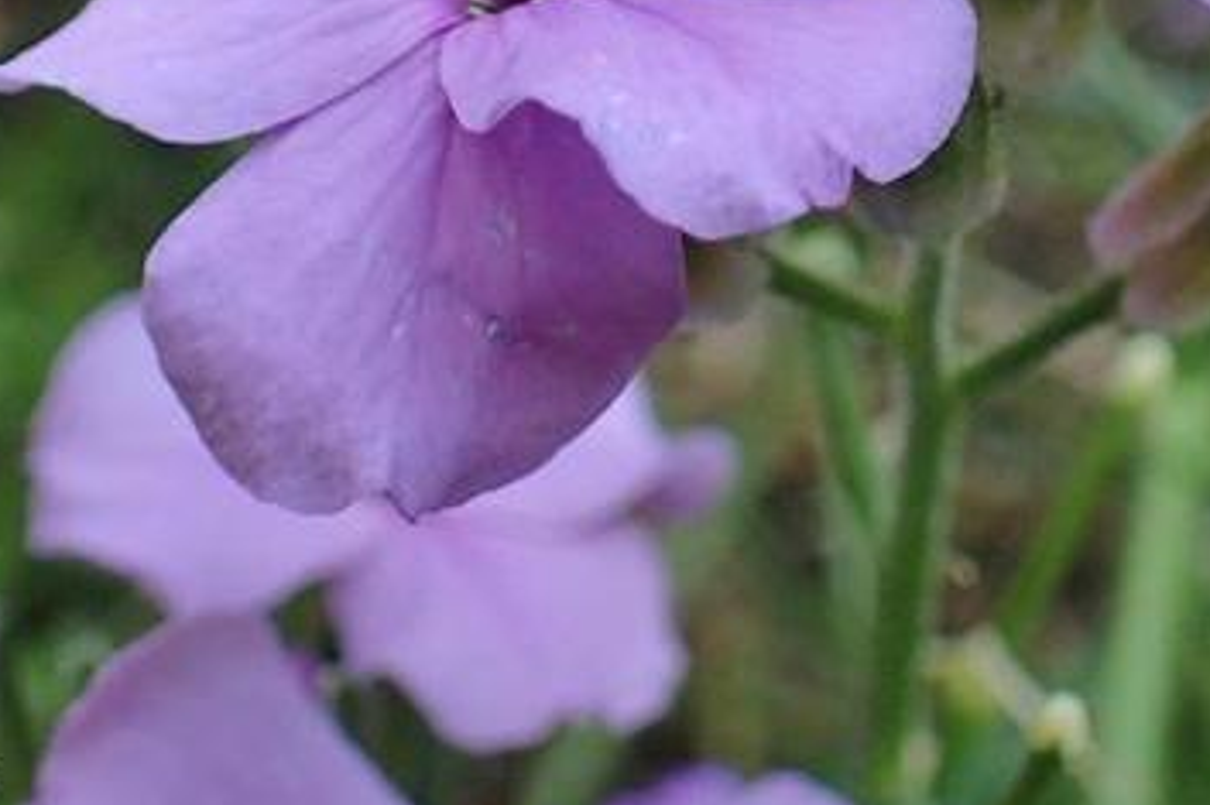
Between the green stem at (x=913, y=546) and the purple flower at (x=467, y=152), the distance is 0.8 in.
Going straight from the spot at (x=310, y=176) to the spot at (x=855, y=29) covers 0.5 in.
distance from the spot at (x=375, y=364) to the spot at (x=923, y=5) is roughly 0.6 in
From where the picture was taken, the flower petal at (x=409, y=303) is about 3.9 in away.
The spot at (x=375, y=364) has a depth from the camera of 3.9 in.
